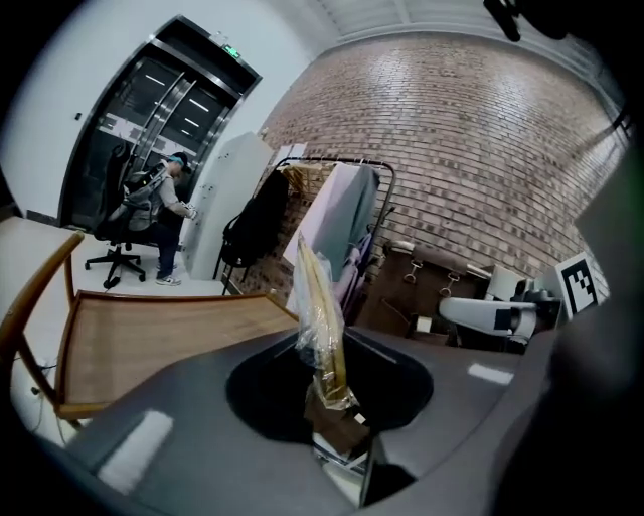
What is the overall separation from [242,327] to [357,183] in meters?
0.645

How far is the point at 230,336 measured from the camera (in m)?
0.337

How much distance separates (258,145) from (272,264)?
4.684ft

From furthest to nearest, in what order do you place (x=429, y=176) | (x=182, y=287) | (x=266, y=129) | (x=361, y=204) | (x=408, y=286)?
(x=266, y=129) → (x=182, y=287) → (x=429, y=176) → (x=361, y=204) → (x=408, y=286)

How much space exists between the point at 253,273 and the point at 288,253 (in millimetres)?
1048

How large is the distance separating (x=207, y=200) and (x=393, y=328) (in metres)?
2.120

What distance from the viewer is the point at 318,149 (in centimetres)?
131.9

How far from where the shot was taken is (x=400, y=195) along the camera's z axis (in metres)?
0.898

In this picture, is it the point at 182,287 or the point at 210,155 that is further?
the point at 210,155

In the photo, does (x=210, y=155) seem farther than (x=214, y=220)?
Yes

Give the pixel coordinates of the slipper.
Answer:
(320, 317)

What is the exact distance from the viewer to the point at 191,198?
1.813m

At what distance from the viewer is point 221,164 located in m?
1.520

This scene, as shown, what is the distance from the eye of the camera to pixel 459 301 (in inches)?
4.70

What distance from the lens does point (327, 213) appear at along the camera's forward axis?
0.591m

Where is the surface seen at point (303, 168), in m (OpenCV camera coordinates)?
(-0.125, -0.561, 0.910)

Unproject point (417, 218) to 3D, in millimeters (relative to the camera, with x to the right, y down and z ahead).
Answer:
(578, -225, 832)

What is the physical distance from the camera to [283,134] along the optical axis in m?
1.691
